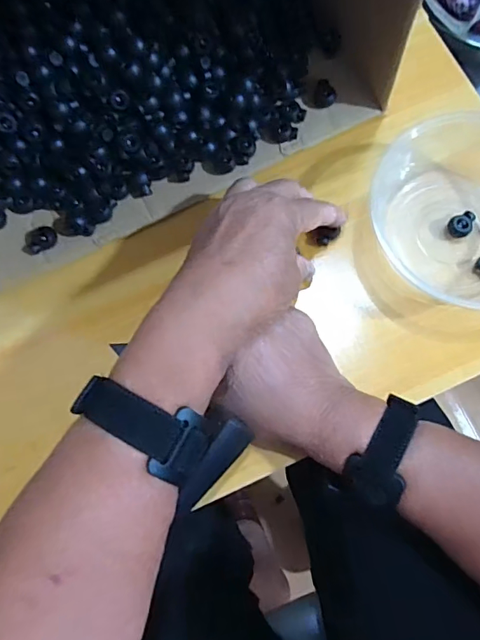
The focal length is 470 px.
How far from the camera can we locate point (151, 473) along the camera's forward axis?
9.21 inches

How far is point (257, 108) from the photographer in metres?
0.373

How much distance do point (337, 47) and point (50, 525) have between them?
39.9 cm

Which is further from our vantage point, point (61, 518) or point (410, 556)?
point (410, 556)

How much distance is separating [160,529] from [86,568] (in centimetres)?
3.8

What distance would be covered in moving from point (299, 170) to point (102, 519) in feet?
0.955

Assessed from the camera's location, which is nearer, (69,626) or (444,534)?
(69,626)

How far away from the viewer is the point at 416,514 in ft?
0.909

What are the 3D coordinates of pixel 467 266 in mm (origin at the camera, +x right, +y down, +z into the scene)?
(178, -42, 359)

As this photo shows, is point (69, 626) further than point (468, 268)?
No

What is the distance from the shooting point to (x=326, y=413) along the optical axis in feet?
0.967

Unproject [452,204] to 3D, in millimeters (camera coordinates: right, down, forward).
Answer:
(173, -94, 369)

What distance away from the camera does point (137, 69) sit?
13.47 inches

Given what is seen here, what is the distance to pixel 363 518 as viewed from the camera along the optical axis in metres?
0.364

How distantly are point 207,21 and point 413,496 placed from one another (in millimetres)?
364

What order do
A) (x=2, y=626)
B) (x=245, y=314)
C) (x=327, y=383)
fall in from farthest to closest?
1. (x=327, y=383)
2. (x=245, y=314)
3. (x=2, y=626)

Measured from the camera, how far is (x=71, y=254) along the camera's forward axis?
379 mm

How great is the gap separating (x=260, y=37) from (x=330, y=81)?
68 millimetres

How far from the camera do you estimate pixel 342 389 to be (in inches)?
12.07

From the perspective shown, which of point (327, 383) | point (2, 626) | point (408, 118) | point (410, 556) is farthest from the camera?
point (408, 118)

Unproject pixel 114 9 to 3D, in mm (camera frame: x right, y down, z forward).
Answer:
(-93, -231, 344)

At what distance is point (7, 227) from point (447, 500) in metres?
0.363

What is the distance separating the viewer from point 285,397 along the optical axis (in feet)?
0.976
